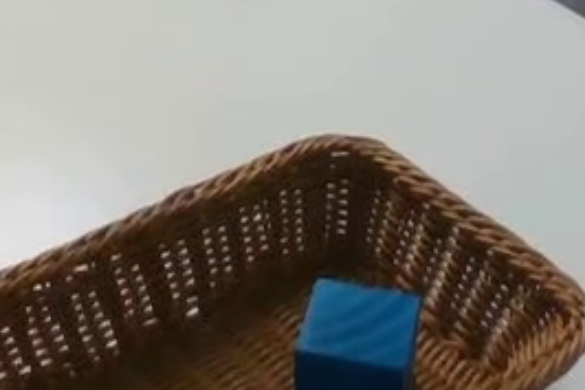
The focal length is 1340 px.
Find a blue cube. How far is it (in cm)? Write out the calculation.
Pixel: (357, 347)
Edge pixels: (295, 357), (411, 367)
Size in pixels = √((411 - 295)² + (367 - 357)²) = 116 px
Physical size ≈ 5.1 cm
Distance from the camera = focal length · physical size / size in pixels = 1340 · 5.1 / 116 = 58.9 cm
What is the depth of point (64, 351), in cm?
63.9
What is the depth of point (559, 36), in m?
0.947
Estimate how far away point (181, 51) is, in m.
0.911
